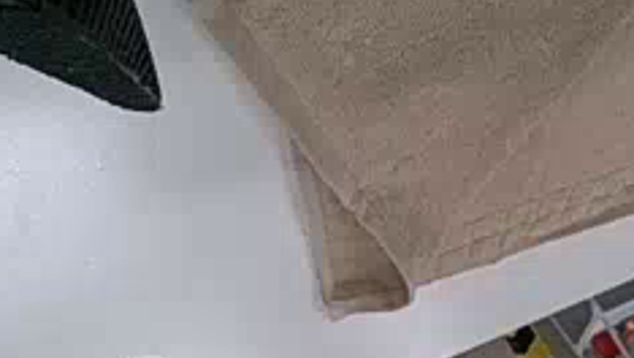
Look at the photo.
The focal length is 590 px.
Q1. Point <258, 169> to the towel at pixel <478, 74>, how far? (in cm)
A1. 13.0 centimetres.

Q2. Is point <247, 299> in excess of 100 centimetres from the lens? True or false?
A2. False.

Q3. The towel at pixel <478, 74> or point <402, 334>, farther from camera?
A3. Point <402, 334>.

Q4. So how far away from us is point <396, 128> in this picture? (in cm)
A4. 32.6 centimetres.

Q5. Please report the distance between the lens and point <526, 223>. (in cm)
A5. 46.0 centimetres.

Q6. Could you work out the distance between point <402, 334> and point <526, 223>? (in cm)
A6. 16.6 centimetres.

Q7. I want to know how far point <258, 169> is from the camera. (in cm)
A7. 33.1 centimetres.

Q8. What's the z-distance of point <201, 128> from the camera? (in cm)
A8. 29.9 centimetres.

